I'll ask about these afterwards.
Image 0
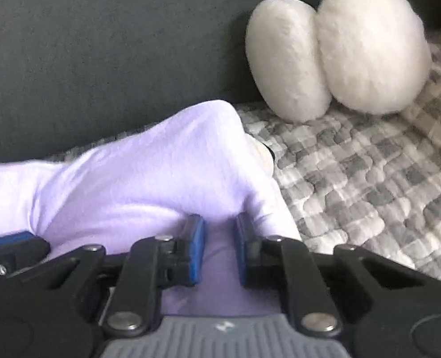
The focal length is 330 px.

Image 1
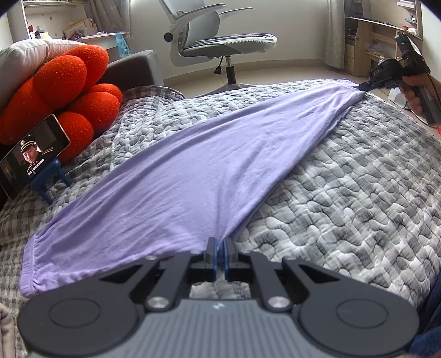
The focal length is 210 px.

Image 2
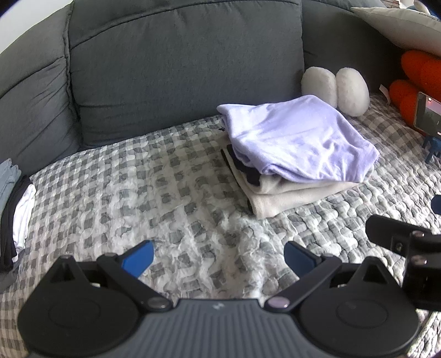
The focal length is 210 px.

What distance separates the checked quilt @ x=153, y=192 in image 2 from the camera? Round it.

31 centimetres

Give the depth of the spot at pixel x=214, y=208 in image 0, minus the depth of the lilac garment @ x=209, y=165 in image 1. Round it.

-8 centimetres

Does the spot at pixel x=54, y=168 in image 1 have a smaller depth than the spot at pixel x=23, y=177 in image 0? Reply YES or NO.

NO

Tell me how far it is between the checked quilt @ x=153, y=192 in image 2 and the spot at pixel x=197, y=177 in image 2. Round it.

7 centimetres

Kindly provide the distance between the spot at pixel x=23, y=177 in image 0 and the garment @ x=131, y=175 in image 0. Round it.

9 centimetres

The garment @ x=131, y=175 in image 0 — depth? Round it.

17 centimetres

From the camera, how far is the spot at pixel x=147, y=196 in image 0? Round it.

17 centimetres

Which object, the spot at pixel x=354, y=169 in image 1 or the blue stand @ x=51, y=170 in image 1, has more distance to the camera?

the blue stand @ x=51, y=170 in image 1

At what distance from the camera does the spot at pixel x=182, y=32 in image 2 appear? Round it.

31 centimetres

